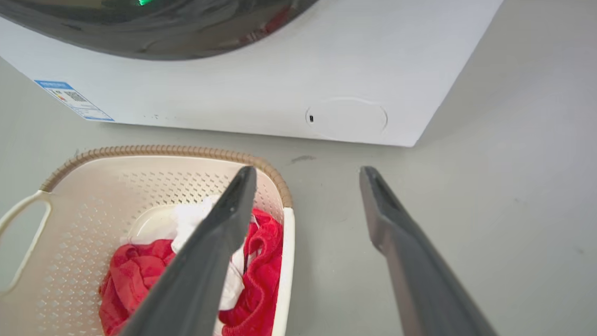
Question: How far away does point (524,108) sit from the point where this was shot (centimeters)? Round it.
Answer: 43 cm.

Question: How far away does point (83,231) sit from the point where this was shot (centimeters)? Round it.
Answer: 35 cm.

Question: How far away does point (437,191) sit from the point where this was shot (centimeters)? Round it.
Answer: 40 cm.

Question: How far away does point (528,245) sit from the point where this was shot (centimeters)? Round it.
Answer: 35 cm.

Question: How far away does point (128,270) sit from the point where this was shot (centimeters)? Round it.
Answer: 37 cm.

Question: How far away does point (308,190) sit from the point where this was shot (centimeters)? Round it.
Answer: 43 cm.

